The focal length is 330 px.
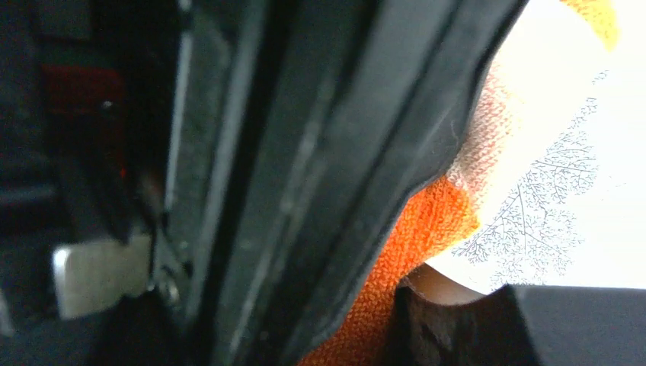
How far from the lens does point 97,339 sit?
0.100 feet

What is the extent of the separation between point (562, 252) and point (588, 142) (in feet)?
0.175

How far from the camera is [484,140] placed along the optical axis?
0.237ft

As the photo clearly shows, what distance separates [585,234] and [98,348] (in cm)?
18.6

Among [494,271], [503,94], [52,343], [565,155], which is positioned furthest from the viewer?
[494,271]

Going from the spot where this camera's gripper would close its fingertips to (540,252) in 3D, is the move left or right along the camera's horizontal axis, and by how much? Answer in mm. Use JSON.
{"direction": "right", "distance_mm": 103}

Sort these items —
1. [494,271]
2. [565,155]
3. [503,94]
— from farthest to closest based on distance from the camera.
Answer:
[494,271], [565,155], [503,94]

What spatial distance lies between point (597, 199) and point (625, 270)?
0.043 m

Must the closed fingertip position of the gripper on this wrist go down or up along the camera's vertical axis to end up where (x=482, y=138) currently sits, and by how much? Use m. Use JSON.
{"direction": "up", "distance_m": 0.028}

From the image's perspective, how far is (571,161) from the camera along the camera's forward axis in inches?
5.48

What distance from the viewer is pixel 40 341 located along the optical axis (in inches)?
1.21

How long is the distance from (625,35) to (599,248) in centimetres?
9.3

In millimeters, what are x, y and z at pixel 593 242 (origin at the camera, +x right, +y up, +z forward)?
(124, -26, 152)

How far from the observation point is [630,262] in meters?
0.155

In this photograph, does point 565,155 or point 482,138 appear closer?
point 482,138

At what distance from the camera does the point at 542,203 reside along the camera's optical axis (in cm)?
14.6

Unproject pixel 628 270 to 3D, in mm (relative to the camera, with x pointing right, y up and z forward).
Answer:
(145, -40, 157)

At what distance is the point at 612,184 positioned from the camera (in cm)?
14.2

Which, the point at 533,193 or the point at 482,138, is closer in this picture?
the point at 482,138

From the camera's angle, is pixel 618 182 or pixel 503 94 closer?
pixel 503 94

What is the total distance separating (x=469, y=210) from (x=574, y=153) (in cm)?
9.7

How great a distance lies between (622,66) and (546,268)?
9.1 centimetres

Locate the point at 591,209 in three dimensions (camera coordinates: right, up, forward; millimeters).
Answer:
(119, -10, 146)

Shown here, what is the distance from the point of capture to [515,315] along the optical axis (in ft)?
0.105

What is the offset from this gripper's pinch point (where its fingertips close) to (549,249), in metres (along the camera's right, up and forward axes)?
(0.106, -0.012, 0.005)

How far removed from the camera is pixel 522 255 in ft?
0.512

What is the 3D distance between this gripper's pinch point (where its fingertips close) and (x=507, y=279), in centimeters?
9.5
